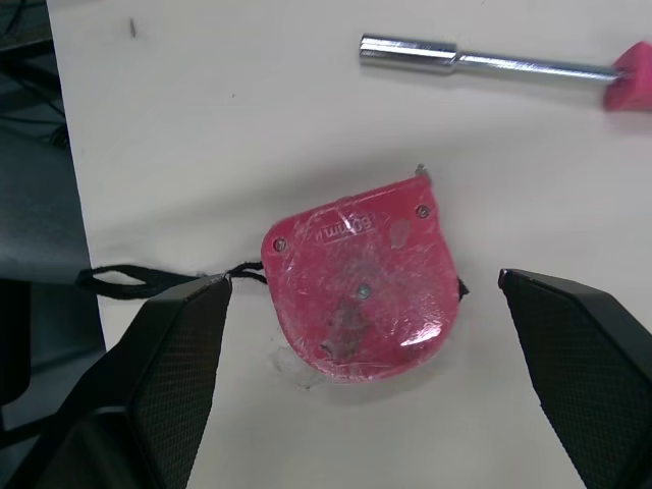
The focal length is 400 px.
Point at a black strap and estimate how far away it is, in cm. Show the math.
Pixel: (157, 280)
Edge pixels: (139, 266), (139, 297)
Span in pixels = 297 - 266 = 31 px
True span: about 1.2 cm
Depth = focal length * true span / span in pixels = 400 * 1.2 / 31 = 15.5 cm
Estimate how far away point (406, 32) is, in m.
0.159
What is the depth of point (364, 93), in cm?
15.9
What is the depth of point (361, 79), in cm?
15.9
